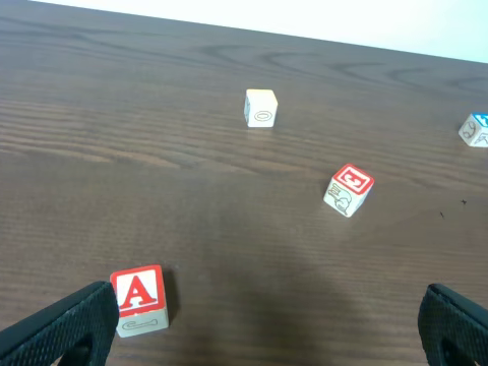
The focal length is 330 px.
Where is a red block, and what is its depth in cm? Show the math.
Location: (349, 190)
Endpoints: (335, 208), (361, 169)
Apparent span = √((361 - 335)² + (208 - 169)²) = 47 px
Physical span ≈ 4.2 cm
Distance from the camera = focal length × physical span / apparent span = 330 × 4.2 / 47 = 29.5 cm
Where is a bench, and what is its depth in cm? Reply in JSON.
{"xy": [242, 234], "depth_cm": 27.2}
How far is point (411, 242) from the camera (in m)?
0.292
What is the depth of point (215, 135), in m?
0.353
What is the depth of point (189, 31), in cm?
52.4
